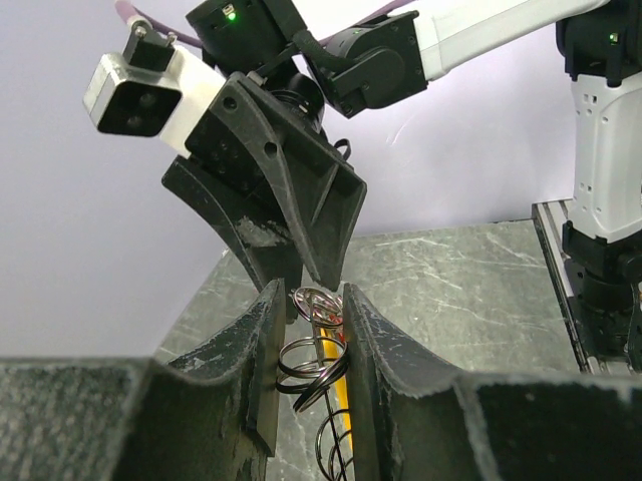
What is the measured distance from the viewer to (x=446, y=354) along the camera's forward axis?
1.873 feet

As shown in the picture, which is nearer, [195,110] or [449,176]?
[195,110]

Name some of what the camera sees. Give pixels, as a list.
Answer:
- yellow band [341,387]

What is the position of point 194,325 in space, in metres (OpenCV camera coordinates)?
(-0.258, 0.168, 0.802)

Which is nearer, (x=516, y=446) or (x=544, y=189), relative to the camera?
(x=516, y=446)

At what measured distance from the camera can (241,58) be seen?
275mm

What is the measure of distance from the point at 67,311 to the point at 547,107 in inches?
34.73

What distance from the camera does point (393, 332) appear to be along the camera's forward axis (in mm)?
97

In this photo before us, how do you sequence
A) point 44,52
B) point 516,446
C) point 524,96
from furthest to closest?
point 524,96 > point 44,52 > point 516,446

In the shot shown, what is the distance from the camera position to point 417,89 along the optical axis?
0.306 m

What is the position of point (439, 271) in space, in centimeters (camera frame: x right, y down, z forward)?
(22.0, 5.1, 72.3)

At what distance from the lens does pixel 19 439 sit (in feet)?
0.100

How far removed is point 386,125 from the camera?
0.778 meters

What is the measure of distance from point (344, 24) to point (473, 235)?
0.465 metres

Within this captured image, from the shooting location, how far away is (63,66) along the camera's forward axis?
0.635 meters

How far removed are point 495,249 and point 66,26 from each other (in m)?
0.838

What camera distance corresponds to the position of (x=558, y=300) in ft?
1.954

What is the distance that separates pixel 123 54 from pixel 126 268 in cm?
59.4
